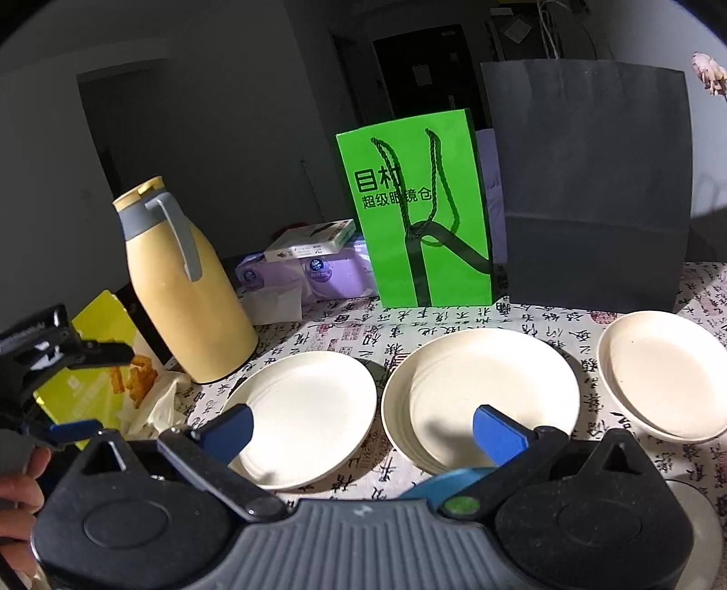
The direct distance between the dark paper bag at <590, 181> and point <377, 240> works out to 0.31m.
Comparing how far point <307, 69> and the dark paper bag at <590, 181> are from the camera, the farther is point <307, 69>.
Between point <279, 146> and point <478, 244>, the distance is 2.69m.
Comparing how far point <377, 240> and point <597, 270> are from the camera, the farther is point <377, 240>.
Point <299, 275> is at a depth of 0.58m.
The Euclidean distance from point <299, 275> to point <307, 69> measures 2.54m.
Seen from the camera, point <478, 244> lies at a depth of 0.43m.
